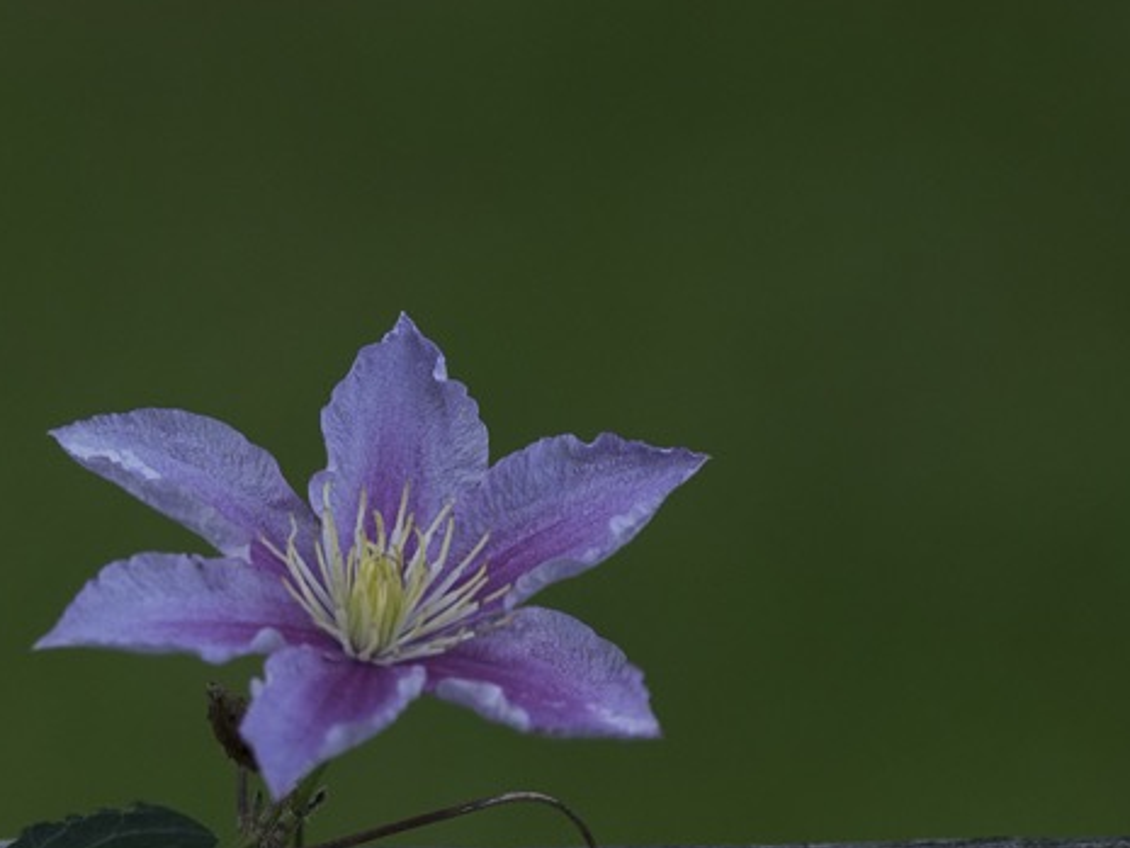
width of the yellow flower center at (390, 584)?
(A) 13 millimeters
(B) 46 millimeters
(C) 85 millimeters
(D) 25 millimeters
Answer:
(B) 46 millimeters
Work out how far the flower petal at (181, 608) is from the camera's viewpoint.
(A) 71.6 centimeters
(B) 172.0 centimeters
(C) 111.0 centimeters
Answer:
(A) 71.6 centimeters
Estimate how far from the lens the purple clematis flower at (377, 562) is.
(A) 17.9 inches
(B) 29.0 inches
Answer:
(B) 29.0 inches
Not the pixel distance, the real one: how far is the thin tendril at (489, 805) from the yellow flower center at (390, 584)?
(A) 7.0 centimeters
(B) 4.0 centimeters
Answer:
(A) 7.0 centimeters
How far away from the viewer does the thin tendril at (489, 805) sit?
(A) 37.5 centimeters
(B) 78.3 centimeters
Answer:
(B) 78.3 centimeters
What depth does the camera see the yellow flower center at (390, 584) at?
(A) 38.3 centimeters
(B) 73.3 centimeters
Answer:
(B) 73.3 centimeters
